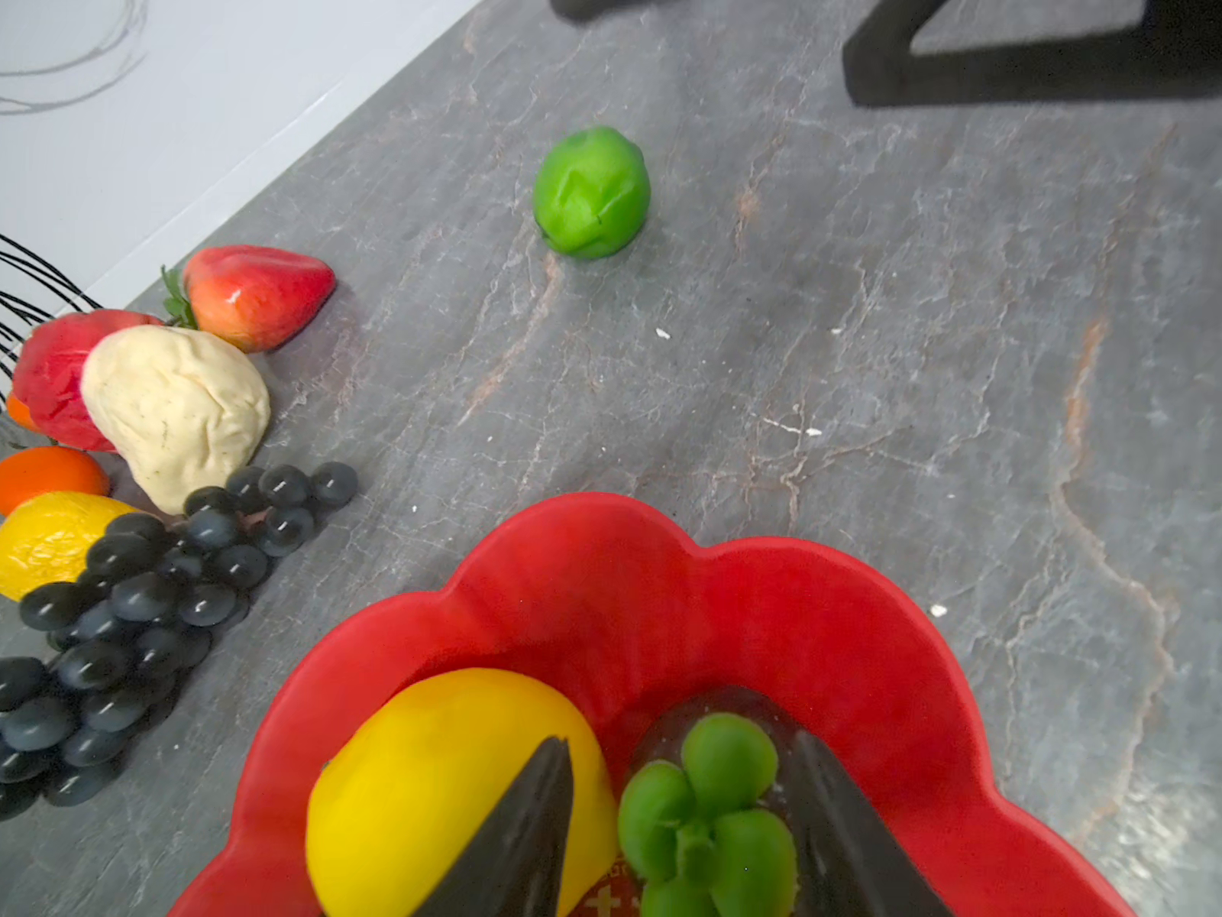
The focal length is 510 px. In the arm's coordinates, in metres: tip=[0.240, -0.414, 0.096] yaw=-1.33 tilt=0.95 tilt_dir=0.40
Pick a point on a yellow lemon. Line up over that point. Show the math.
Yellow lemon: pixel (406, 794)
Going straight down, the gripper lands at: (710, 750)
Gap right in the picture: about -0.077 m
Gap up in the picture: about -0.009 m
Picture right, in the arm's axes = (cos(yaw), sin(yaw)) = (cos(-1.33), sin(-1.33)) = (0.238, -0.971)
Picture up, in the arm's axes = (-sin(yaw), cos(yaw)) = (0.971, 0.238)
Move = gap right * picture right + gap up * picture up = -0.077 * (0.238, -0.971) + (-0.009) * (0.971, 0.238) = (-0.027, 0.073) m
Target = tip + move = (0.240, -0.414) + (-0.027, 0.073) = (0.213, -0.341) m
Length of the move = sqrt((-0.027)^2 + 0.073^2) = 0.078 m
Lined up before moving (within 0.02 m)? 0.078 >= 0.02, so no
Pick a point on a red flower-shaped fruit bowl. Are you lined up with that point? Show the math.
Red flower-shaped fruit bowl: pixel (584, 600)
Going straight down, the gripper lands at: (710, 750)
Gap right in the picture: about -0.049 m
Gap up in the picture: about 0.043 m
Picture right, in the arm's axes = (cos(yaw), sin(yaw)) = (cos(-1.33), sin(-1.33)) = (0.238, -0.971)
Picture up, in the arm's axes = (-sin(yaw), cos(yaw)) = (0.971, 0.238)
Move = gap right * picture right + gap up * picture up = -0.049 * (0.238, -0.971) + 0.043 * (0.971, 0.238) = (0.030, 0.058) m
Target = tip + move = (0.240, -0.414) + (0.030, 0.058) = (0.270, -0.356) m
Length of the move = sqrt(0.030^2 + 0.058^2) = 0.065 m
Lined up (within 0.02 m)? 0.065 >= 0.02, so no
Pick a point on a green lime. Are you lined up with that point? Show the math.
Green lime: pixel (594, 173)
Going straight down, the gripper lands at: (710, 750)
Gap right in the picture: about -0.054 m
Gap up in the picture: about 0.232 m
Picture right, in the arm's axes = (cos(yaw), sin(yaw)) = (cos(-1.33), sin(-1.33)) = (0.238, -0.971)
Picture up, in the arm's axes = (-sin(yaw), cos(yaw)) = (0.971, 0.238)
Move = gap right * picture right + gap up * picture up = -0.054 * (0.238, -0.971) + 0.232 * (0.971, 0.238) = (0.212, 0.108) m
Target = tip + move = (0.240, -0.414) + (0.212, 0.108) = (0.452, -0.306) m
Length of the move = sqrt(0.212^2 + 0.108^2) = 0.238 m
Lined up (within 0.02 m)? 0.238 >= 0.02, so no
